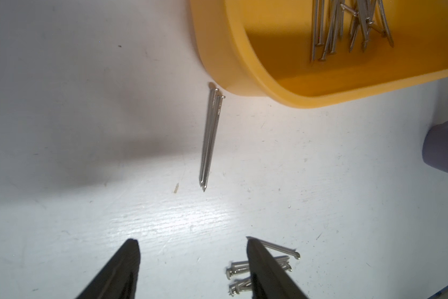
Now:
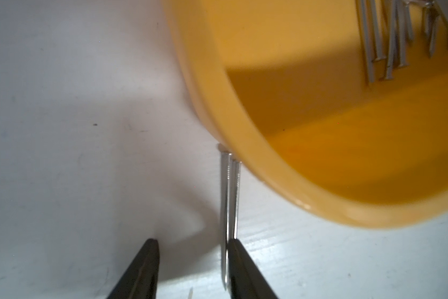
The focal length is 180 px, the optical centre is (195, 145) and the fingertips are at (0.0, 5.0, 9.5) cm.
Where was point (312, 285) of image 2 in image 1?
[256, 193]
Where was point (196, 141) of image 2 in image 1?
[193, 76]
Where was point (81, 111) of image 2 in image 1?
[111, 33]
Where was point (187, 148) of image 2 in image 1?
[187, 80]
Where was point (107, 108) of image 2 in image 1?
[131, 35]
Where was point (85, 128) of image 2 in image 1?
[112, 48]
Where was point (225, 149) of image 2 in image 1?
[214, 86]
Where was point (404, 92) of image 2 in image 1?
[331, 71]
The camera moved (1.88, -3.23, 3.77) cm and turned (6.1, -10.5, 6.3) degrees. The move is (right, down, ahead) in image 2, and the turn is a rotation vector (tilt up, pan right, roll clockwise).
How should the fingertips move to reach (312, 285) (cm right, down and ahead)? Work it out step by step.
Match in image 1: (256, 193)
Lens distortion: small
With the camera's turn undone = (256, 193) rotated by (-6.1, 10.5, -6.3) degrees = (306, 210)
Parallax in y = 210 - 285 = -75 px
Pixels from centre = 210 - 145 = 65 px
Depth = (focal length × move down - pixels from centre × move ahead) / parallax = (180 × (-3.23) - 65 × 3.77) / (-75) = (-581.4 - 245.05) / (-75) = -826.45 / (-75) = 11.0 cm
Right of the camera ≈ 7.2 cm
Down from the camera ≈ 8.0 cm
From the fingertips = (right, down, depth) - fingertips = (7.2, 8.0, 11.0) - (0.0, 5.0, 9.5) = (7.2, 3.0, 1.5) cm
Would the fingertips close on that exact spot? no
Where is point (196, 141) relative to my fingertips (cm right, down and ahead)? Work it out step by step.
Match in image 1: (193, 76)
Lens distortion: small, but non-square pixels can throw off triangulation
Depth by eye ≈ 9.9 cm
Right of the camera = (x - centre x) × depth / focal length = (196 - 195) × 9.9 / 180 = 0.1 cm
Down from the camera = (y - centre y) × depth / focal length = (141 - 145) × 9.9 / 180 = -0.2 cm
From the fingertips = (right, down, depth) - fingertips = (0.1, -0.2, 9.9) - (0.0, 5.0, 9.5) = (0.1, -5.2, 0.4) cm
Would the fingertips close on that exact spot? no
